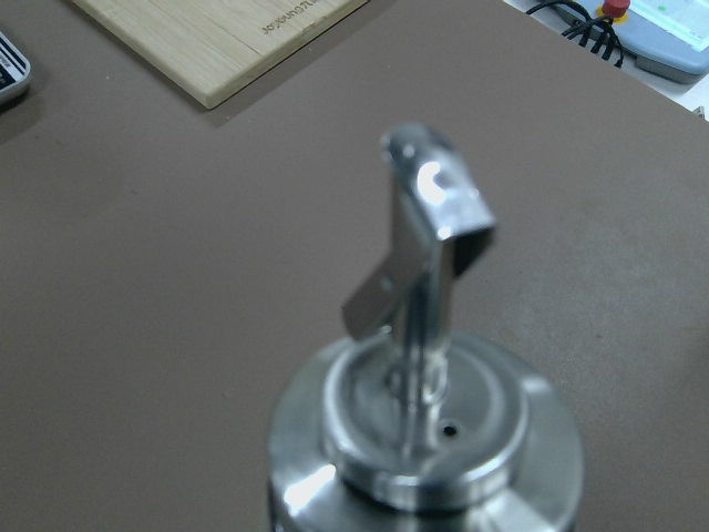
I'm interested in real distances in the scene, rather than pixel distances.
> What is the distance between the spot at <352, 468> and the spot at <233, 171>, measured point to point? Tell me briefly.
Around 309 mm, point to point.
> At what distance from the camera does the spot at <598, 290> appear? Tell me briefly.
Estimated at 360 mm.
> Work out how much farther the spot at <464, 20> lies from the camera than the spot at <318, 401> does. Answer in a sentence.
Depth difference is 336 mm.
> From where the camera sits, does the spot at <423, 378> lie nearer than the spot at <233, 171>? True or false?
true
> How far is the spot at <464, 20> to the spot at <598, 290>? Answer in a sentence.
They're about 293 mm apart.
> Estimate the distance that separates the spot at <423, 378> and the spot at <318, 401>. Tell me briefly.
About 35 mm.
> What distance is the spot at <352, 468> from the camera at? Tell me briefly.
Close to 138 mm.
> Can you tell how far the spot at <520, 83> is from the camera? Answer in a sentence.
It's 453 mm away.
